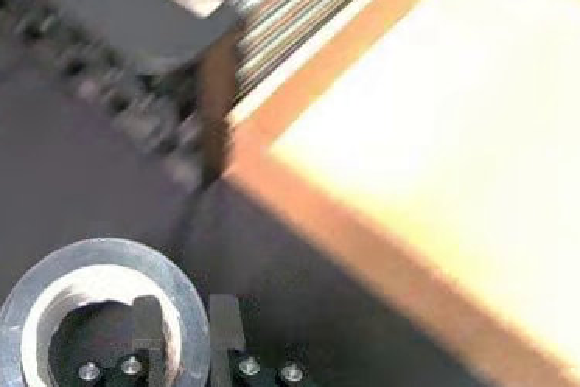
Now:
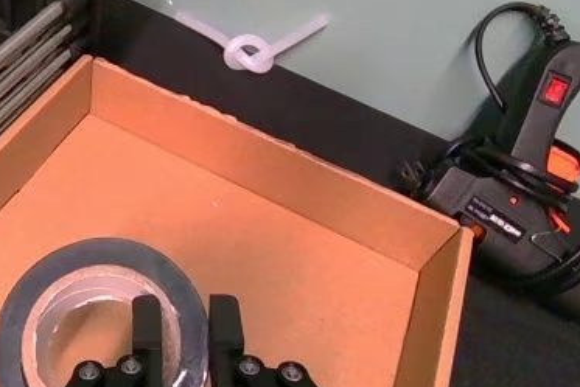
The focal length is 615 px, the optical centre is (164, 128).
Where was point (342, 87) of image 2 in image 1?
out of view
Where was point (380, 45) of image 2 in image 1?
out of view
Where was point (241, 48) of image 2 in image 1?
out of view
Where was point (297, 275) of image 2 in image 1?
out of view
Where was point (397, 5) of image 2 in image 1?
out of view
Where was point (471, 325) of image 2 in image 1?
out of view
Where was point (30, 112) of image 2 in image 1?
out of view
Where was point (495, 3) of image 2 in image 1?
out of view
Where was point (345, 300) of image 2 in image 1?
out of view
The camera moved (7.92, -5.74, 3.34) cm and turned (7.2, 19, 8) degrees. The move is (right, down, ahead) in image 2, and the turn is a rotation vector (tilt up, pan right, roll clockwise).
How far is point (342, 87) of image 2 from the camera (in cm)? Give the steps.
Match in image 1: out of view, so can't triangulate
Estimated depth ~ 37.6 cm
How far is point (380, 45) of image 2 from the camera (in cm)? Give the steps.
Match in image 1: out of view, so can't triangulate
Estimated depth ~ 34.5 cm
